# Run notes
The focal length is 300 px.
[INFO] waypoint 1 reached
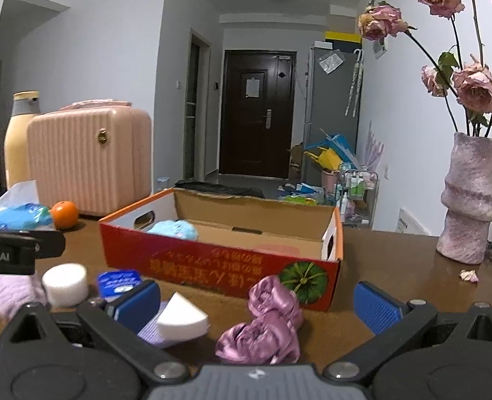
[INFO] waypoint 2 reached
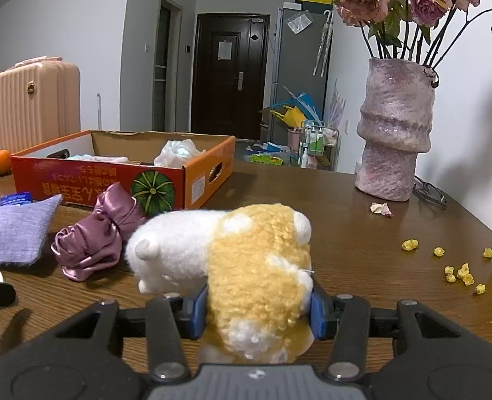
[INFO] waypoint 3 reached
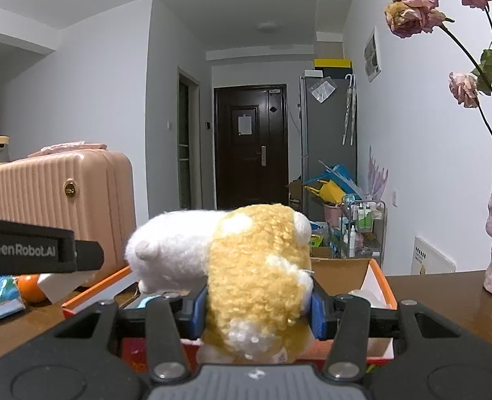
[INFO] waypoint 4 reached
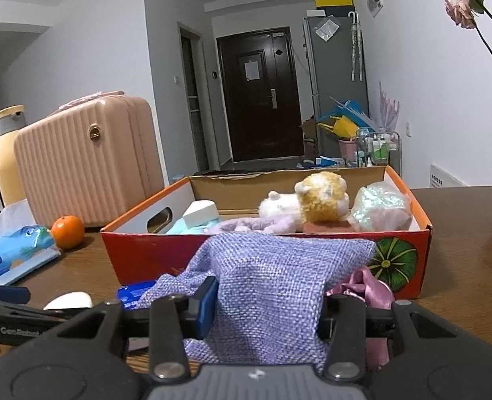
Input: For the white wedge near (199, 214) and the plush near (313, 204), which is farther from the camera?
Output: the white wedge
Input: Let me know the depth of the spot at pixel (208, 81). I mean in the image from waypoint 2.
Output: 455.5cm
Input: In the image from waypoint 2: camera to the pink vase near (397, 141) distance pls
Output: 41.9cm
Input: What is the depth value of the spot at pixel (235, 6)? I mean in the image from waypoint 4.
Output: 396.0cm
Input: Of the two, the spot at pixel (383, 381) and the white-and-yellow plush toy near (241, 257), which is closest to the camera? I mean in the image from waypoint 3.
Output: the spot at pixel (383, 381)
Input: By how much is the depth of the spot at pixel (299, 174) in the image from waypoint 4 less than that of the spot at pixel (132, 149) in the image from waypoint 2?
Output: 12.1cm
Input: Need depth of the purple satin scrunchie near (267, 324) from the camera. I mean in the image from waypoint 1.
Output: 22.6cm
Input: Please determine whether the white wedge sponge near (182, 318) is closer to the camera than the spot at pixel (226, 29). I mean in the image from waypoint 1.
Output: yes
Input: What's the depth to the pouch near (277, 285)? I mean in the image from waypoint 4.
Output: 10.7cm
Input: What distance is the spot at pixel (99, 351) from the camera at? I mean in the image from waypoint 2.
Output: 5.7cm
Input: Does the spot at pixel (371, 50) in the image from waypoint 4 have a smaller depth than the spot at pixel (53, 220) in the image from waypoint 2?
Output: no
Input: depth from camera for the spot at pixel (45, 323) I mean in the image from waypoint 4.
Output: 15.3cm
